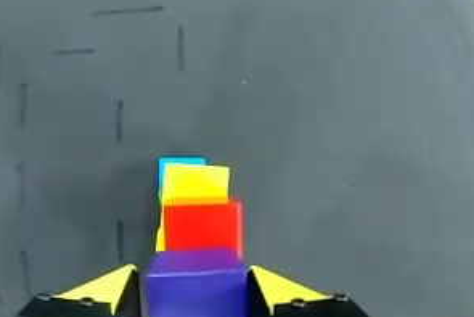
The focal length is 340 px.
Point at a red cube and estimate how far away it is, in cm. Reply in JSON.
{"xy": [203, 226], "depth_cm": 12.6}
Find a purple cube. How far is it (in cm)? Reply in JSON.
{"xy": [195, 304], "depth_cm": 9.4}
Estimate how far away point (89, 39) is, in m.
0.26
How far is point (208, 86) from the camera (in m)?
0.25
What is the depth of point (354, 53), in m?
0.25
